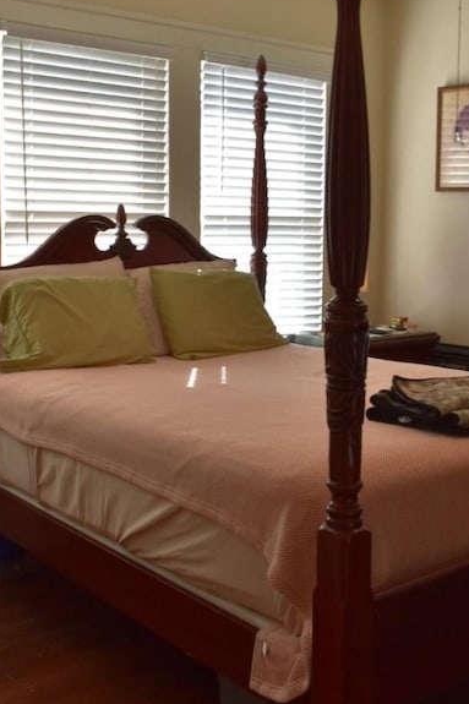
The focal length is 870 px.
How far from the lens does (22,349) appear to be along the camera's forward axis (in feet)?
10.4

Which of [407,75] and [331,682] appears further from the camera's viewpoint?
[407,75]

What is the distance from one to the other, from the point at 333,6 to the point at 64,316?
2.40 metres

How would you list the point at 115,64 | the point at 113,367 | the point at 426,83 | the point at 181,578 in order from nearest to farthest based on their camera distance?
the point at 181,578
the point at 113,367
the point at 115,64
the point at 426,83

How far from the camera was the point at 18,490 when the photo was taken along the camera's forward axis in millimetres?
2916

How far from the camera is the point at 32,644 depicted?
2776mm

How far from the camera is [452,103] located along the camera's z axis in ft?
14.6

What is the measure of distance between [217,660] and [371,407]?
82 centimetres

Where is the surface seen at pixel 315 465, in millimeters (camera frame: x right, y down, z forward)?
(174, 243, 1880)

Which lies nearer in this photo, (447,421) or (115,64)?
(447,421)

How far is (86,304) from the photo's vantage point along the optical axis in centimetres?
328

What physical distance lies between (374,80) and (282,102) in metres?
0.74

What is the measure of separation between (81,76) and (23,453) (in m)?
1.74

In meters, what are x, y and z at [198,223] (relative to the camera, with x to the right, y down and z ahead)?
(-0.17, -0.61, 4.14)

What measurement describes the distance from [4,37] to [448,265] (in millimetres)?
2468

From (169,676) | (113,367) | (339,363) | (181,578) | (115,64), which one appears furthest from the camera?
(115,64)

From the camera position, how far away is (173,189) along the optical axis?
4.04 m

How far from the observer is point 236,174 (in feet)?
14.0

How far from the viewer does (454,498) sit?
1944mm

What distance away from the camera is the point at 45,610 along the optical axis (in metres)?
3.02

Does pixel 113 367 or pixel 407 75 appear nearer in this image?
pixel 113 367

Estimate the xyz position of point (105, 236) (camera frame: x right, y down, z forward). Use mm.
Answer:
(-562, -504, 3809)

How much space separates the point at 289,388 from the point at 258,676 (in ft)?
3.62
